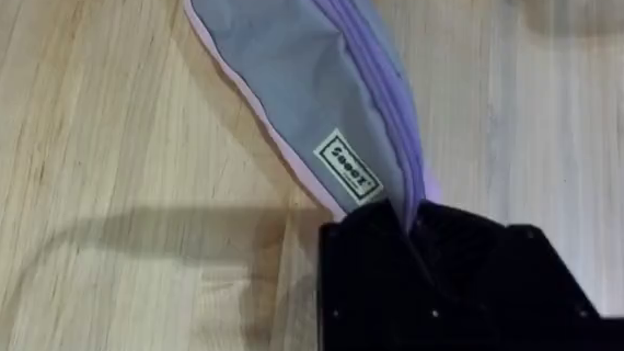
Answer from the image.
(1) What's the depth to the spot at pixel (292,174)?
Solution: 10.2 in
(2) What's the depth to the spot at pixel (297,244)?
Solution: 9.9 in
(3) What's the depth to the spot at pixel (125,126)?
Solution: 9.7 in
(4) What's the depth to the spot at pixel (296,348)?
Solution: 9.5 in
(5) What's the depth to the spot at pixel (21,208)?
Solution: 8.9 in
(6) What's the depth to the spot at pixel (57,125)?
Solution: 9.4 in
